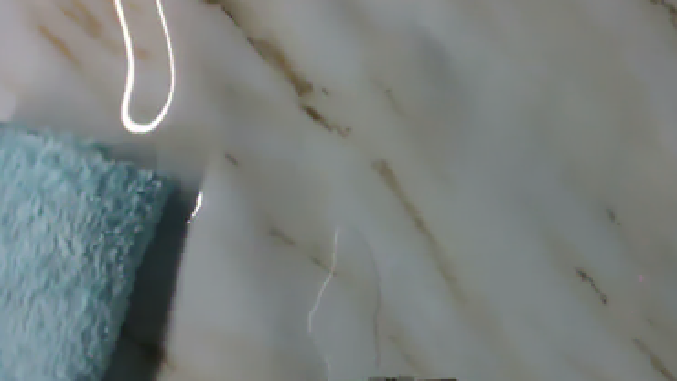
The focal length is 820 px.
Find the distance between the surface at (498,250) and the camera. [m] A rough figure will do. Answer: I'd say 0.41 metres.
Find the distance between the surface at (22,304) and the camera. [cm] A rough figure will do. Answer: 38 centimetres or so.
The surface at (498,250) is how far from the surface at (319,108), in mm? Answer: Around 114 millimetres.
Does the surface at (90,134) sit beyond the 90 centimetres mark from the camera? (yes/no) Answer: no
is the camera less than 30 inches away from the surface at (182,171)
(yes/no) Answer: yes
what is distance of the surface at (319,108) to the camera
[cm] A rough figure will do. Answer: Around 41 centimetres.
